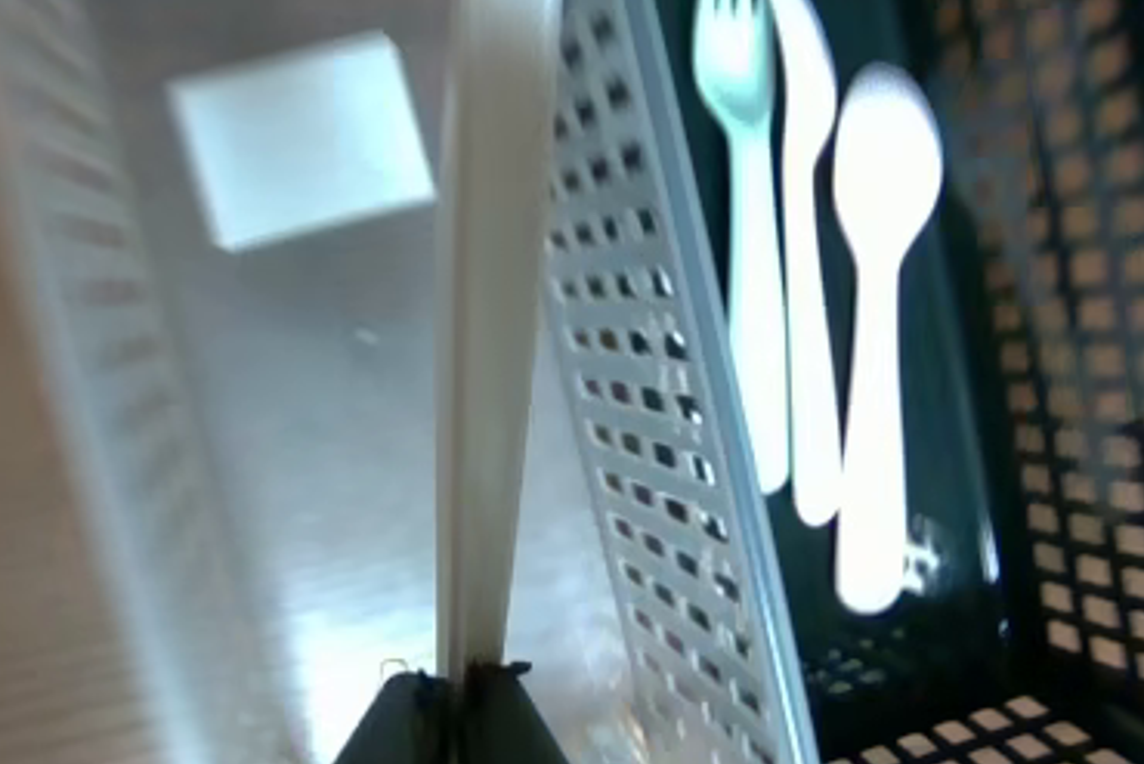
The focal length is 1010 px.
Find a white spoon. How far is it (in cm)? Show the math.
Location: (882, 165)
Edges: (888, 66), (888, 604)
Size in the image = 604 - 66 = 538 px
Real size ≈ 15.9 cm
Depth = focal length · real size / size in the image = 1010 · 15.9 / 538 = 29.8 cm
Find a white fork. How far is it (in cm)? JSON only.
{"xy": [731, 1], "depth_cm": 28.1}
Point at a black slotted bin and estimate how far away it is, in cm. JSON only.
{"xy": [1062, 725], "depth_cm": 28.3}
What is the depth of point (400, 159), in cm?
27.7
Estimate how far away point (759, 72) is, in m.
0.283
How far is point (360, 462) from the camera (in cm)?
28.2
